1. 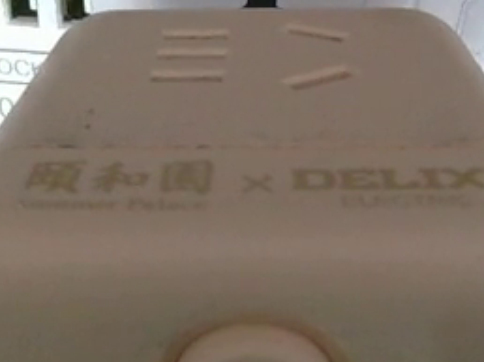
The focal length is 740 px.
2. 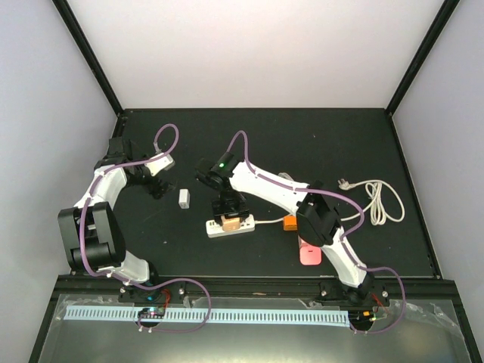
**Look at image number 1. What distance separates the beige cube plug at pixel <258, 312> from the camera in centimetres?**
5.7 centimetres

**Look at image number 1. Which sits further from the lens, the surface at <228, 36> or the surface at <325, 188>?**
the surface at <228, 36>

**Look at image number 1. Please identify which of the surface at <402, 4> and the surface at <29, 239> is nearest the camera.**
the surface at <29, 239>

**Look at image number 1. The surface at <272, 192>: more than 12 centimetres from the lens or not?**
no

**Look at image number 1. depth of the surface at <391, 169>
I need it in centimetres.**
6.3 centimetres

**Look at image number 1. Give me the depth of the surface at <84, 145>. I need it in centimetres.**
6.6 centimetres

